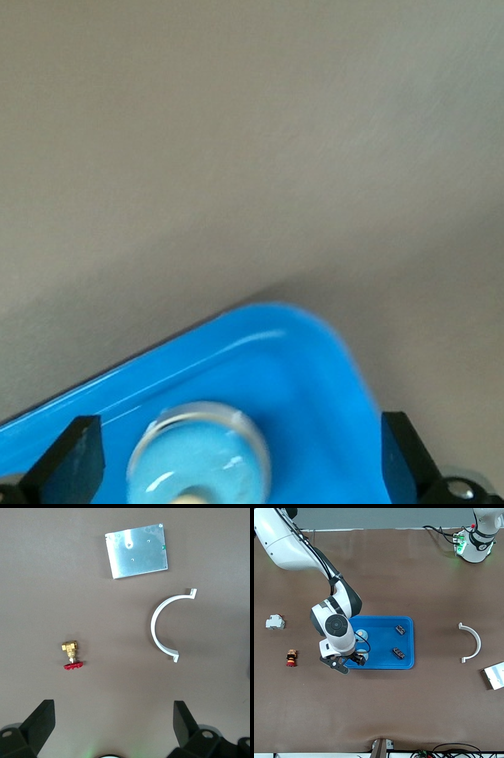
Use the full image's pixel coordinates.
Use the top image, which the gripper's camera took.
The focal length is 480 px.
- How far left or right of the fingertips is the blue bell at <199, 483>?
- left by 0.019 meters
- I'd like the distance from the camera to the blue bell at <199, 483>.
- 0.194 meters
